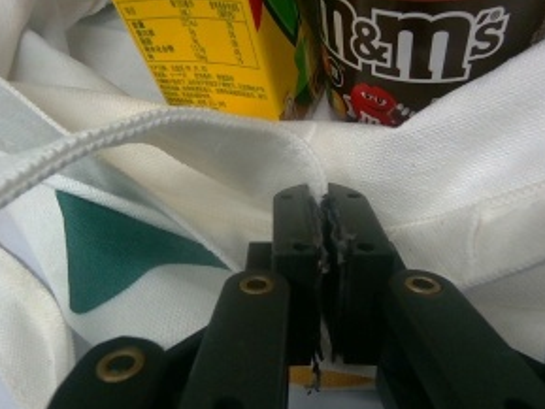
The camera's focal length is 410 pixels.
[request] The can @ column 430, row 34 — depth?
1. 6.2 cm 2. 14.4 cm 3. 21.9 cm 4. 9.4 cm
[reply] 4
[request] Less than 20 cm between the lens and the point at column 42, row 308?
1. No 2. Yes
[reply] 2
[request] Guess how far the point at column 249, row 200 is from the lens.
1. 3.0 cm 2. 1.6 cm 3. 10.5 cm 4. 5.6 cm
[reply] 3
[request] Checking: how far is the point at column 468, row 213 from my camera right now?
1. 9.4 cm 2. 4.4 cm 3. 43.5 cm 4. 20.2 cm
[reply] 1
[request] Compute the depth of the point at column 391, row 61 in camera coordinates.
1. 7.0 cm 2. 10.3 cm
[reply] 2
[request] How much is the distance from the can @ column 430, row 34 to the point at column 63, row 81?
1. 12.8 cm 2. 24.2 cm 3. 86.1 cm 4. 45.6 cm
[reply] 1
